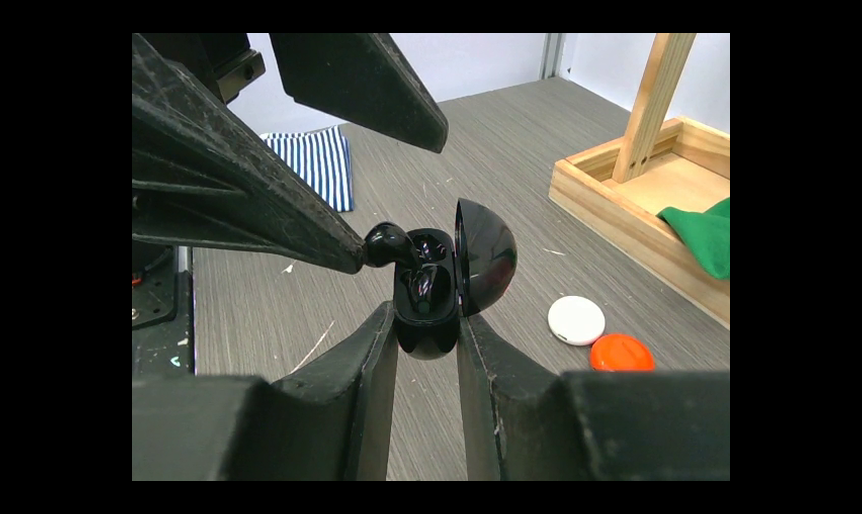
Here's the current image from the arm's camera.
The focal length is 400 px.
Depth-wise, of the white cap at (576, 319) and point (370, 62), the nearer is point (370, 62).
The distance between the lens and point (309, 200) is 4.2 inches.
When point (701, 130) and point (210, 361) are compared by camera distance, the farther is point (701, 130).
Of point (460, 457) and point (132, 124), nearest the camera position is point (132, 124).
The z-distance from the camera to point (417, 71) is 29.1 inches.
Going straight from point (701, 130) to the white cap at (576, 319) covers 14.2 inches.
